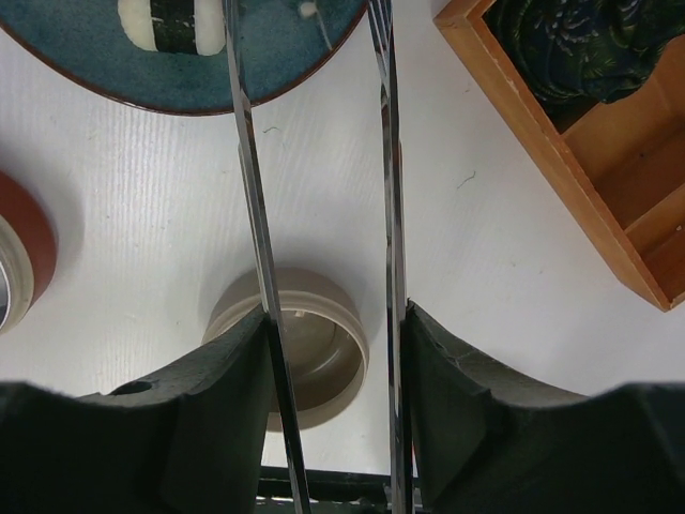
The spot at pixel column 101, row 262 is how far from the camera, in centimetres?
28.2 cm
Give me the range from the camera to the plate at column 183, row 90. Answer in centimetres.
22.1 cm
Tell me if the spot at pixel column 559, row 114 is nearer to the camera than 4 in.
No
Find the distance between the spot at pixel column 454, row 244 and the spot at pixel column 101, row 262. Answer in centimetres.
24.9 cm
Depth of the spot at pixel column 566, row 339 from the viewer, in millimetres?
368 mm
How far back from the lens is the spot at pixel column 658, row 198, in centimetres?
26.0 cm
